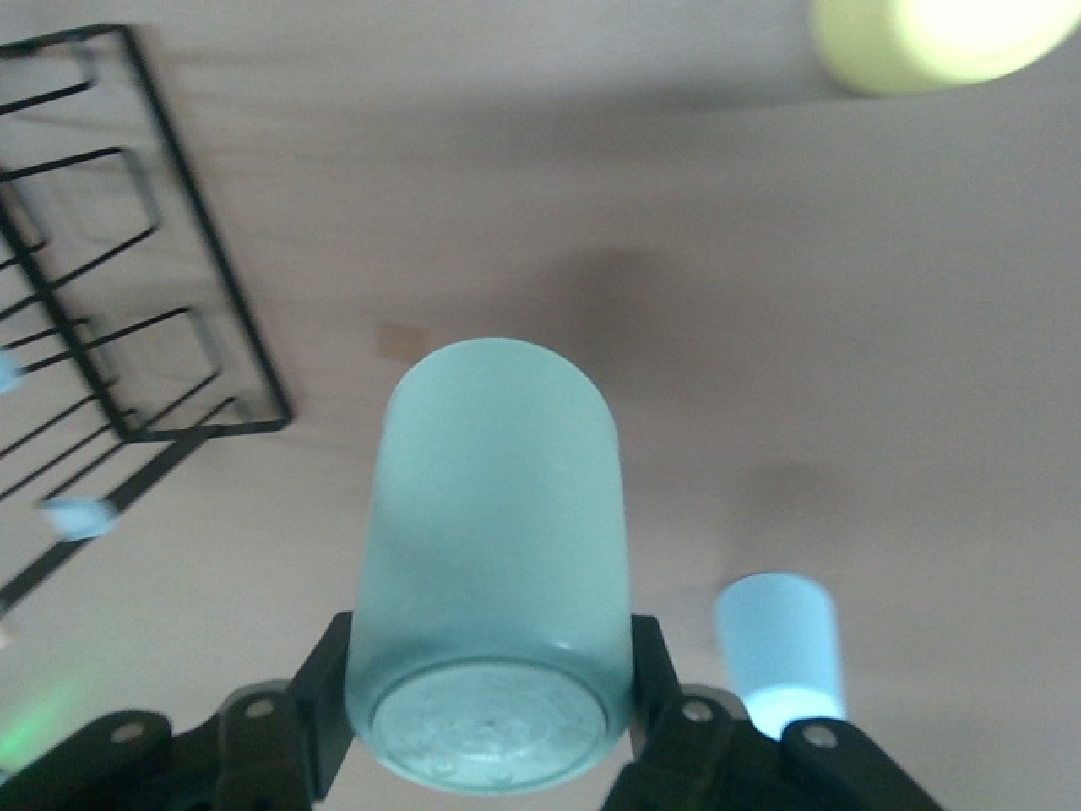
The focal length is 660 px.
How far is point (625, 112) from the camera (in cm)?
30.1
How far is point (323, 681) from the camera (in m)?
0.129
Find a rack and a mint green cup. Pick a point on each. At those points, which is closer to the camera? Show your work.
Rack: pixel (137, 362), depth: about 41.4 cm
Mint green cup: pixel (490, 676), depth: about 11.6 cm
Comparison: 11.6 < 41.4
Closer to the camera: mint green cup
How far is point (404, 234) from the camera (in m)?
0.347
